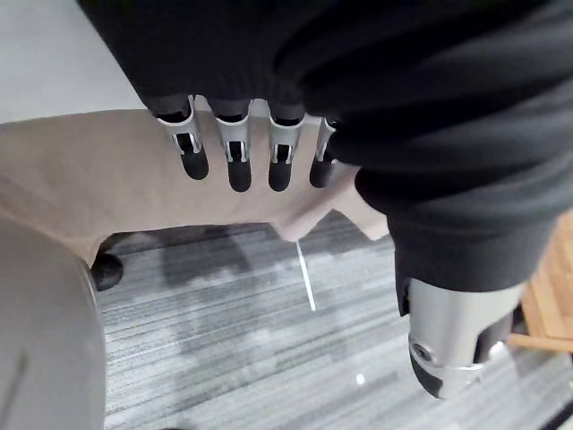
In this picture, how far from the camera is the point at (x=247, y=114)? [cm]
13.5 cm
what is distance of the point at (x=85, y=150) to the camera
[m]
0.152 m
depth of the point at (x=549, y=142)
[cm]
4.8 cm
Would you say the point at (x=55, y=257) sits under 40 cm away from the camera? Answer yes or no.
yes
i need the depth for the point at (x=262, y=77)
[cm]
7.1 cm
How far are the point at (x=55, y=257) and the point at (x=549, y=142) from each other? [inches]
11.1 in
